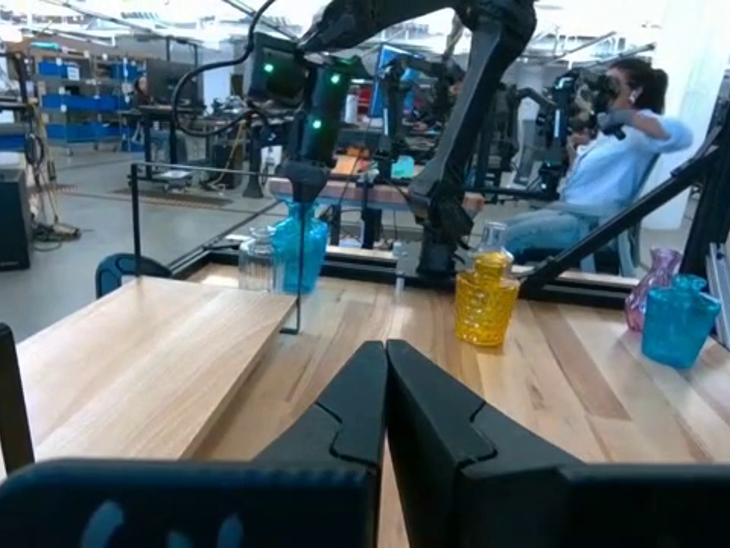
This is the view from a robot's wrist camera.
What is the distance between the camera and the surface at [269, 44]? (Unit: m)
0.572
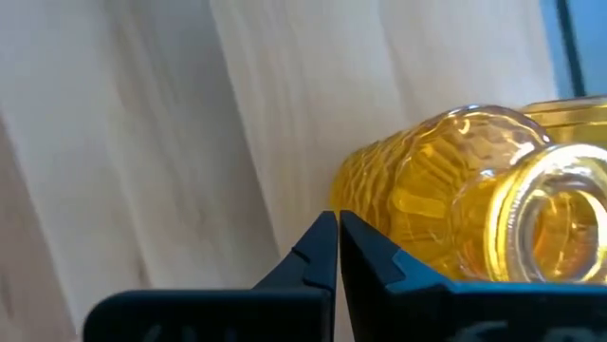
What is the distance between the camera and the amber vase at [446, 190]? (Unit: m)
0.100
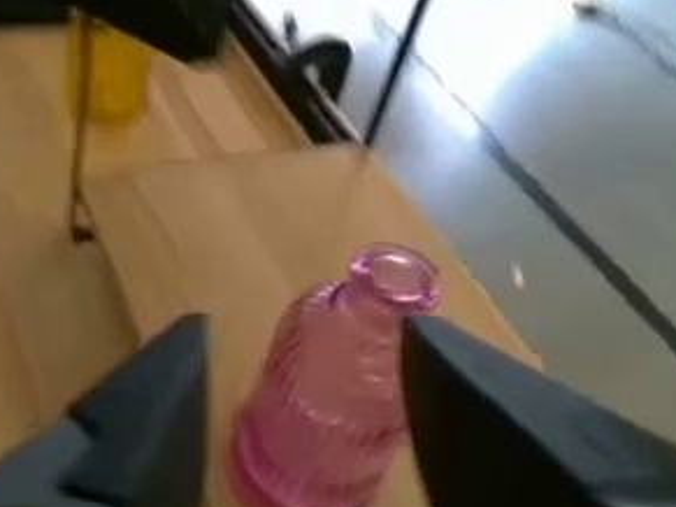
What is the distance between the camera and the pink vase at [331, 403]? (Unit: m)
0.271
